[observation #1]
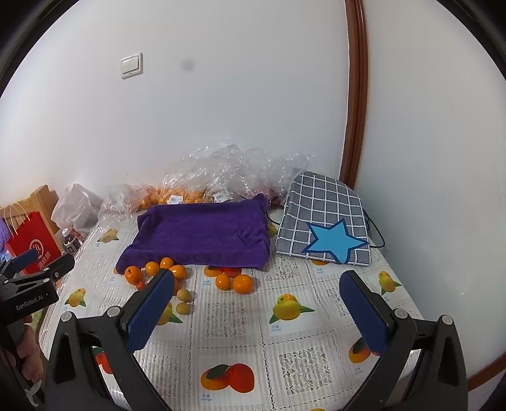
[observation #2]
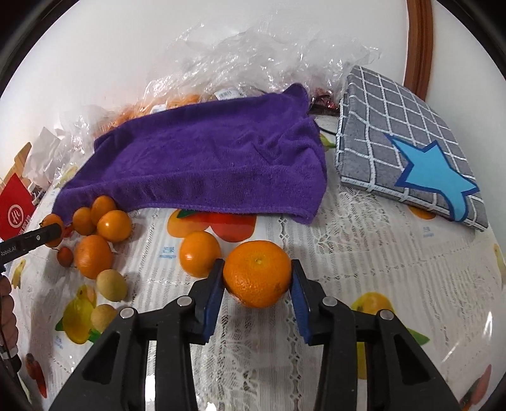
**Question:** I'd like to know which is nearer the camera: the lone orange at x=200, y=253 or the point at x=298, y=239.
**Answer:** lone orange at x=200, y=253

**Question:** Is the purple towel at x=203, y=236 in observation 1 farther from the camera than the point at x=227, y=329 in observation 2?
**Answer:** yep

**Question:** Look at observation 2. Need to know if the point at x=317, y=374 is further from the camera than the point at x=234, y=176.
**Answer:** nope

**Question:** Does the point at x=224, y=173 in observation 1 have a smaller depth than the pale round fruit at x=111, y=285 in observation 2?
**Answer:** nope

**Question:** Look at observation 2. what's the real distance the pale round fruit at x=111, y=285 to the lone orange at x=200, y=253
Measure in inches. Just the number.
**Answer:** 3

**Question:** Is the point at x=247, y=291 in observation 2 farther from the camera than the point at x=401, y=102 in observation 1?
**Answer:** nope

